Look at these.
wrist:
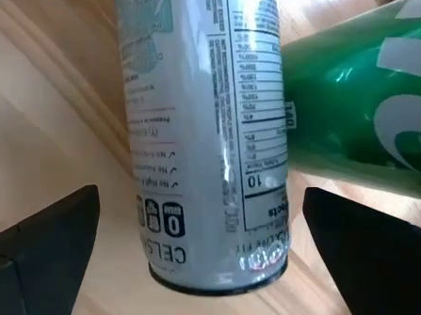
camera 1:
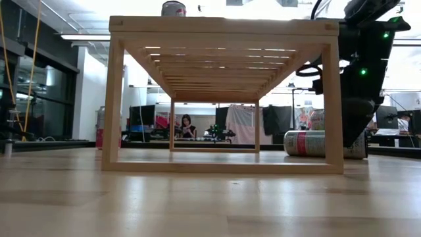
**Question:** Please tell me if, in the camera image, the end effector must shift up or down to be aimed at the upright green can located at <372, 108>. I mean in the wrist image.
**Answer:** up

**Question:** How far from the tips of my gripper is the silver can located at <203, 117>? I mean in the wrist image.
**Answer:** 3.5 centimeters

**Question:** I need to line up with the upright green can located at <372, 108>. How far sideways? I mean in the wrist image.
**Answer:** right 4.0 centimeters

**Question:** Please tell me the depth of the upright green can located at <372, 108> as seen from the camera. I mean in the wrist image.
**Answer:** 8.1 centimeters

